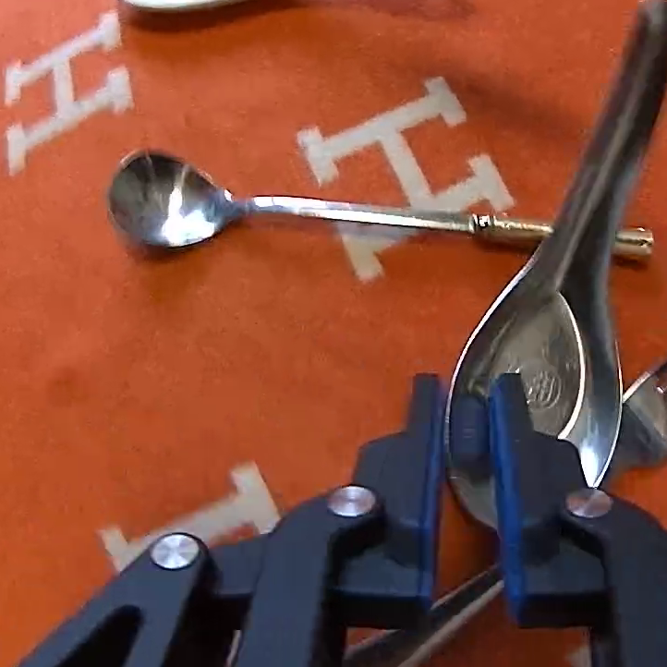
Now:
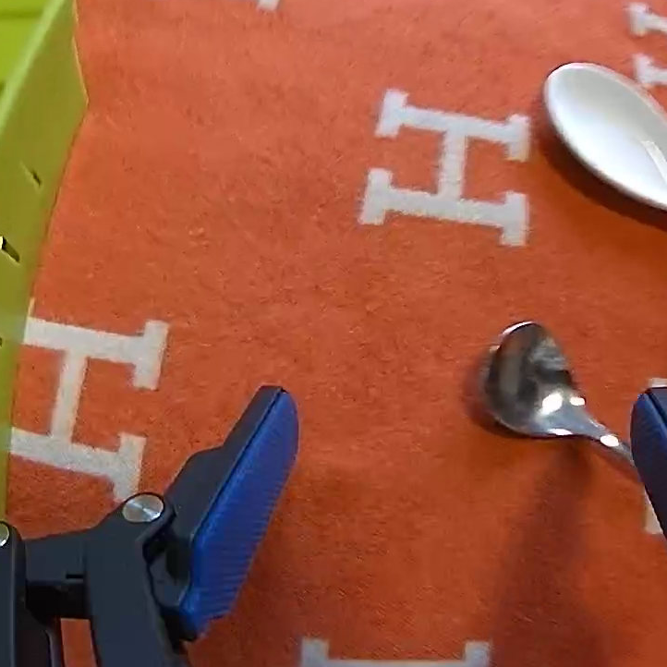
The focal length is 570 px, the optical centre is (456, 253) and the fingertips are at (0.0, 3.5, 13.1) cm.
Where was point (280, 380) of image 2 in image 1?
[1, 326]
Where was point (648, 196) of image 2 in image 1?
out of view
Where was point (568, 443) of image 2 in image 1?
[232, 232]
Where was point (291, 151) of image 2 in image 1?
out of view
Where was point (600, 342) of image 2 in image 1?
[230, 133]
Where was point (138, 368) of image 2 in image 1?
out of view
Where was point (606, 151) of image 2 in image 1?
out of view
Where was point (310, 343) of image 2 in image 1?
[9, 284]
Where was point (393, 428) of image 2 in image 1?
[86, 308]
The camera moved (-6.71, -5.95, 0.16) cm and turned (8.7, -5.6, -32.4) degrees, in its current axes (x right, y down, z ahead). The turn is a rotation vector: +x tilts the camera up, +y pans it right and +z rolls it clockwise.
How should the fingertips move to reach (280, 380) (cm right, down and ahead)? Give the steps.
Match in image 1: (1, 326)
Lens distortion: too large to triangulate
Depth by eye ≈ 12.8 cm
Right of the camera ≈ -4.2 cm
Down from the camera ≈ 3.0 cm
From the fingertips = (right, down, depth) − fingertips = (-4.2, 3.0, 12.8) − (0.0, 3.5, 13.1) = (-4.2, -0.5, -0.3) cm
Would the fingertips close on that exact spot? maybe
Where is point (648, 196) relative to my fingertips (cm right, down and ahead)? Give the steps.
Match in image 1: out of view, so can't triangulate
Depth by eye ≈ 16.5 cm
Right of the camera ≈ 5.8 cm
Down from the camera ≈ -1.7 cm
From the fingertips = (right, down, depth) − fingertips = (5.8, -1.7, 16.5) − (0.0, 3.5, 13.1) = (5.8, -5.2, 3.4) cm
Would the fingertips close on that exact spot? no
